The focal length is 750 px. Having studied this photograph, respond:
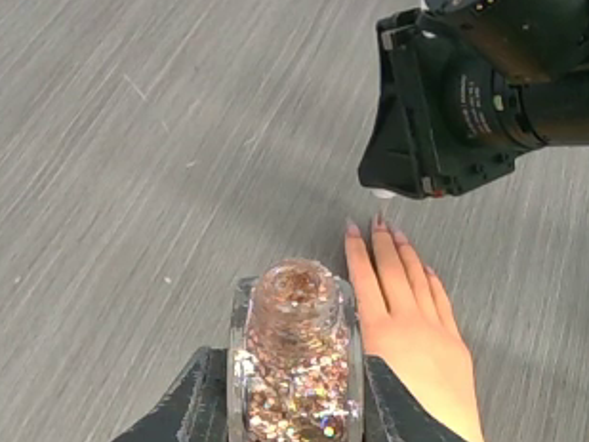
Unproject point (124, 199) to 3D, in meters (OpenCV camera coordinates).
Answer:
(-0.113, -0.014, 0.503)

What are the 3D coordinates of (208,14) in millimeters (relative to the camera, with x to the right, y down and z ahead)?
(-69, -166, 619)

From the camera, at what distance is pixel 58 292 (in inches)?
17.98

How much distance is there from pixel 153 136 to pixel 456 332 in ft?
0.822

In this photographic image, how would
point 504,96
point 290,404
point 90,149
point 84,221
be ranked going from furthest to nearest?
point 90,149 → point 84,221 → point 504,96 → point 290,404

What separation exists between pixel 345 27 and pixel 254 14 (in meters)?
0.077

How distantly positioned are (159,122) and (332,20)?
0.617ft

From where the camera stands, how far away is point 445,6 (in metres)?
0.289

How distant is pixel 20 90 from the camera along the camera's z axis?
0.542 metres

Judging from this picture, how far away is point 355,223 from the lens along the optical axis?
1.717 ft

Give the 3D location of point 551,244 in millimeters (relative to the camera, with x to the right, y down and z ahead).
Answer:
(188, 18, 542)

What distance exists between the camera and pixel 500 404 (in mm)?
461

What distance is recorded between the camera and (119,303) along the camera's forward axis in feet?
1.506

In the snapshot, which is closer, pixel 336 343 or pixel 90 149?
pixel 336 343

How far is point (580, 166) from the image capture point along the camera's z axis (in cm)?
59.2

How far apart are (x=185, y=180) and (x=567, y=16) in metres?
0.303

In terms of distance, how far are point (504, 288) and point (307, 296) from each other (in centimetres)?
42.7

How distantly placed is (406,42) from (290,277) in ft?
0.928

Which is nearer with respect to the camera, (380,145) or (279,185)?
(380,145)

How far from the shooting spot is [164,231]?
495mm

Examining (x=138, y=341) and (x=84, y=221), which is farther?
(x=84, y=221)

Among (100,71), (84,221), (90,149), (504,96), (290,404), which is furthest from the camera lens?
(100,71)

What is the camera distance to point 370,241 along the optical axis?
20.11 inches
